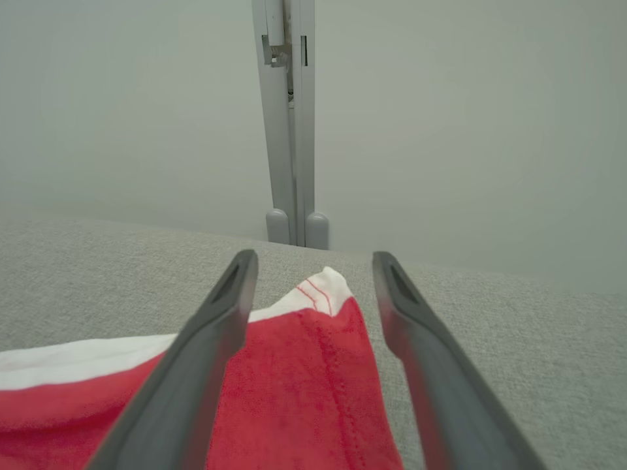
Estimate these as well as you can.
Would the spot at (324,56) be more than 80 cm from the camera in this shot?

Nope

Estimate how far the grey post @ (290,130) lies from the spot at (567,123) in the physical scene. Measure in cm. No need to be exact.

36 cm

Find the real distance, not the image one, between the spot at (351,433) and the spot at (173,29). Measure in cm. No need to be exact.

52 cm

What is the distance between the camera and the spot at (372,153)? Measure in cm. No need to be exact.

47 cm

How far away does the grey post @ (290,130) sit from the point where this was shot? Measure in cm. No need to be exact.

48 cm

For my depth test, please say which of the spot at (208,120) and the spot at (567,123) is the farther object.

The spot at (208,120)

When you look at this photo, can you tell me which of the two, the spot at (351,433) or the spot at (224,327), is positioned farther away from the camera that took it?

The spot at (351,433)

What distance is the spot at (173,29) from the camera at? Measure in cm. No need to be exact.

44 cm

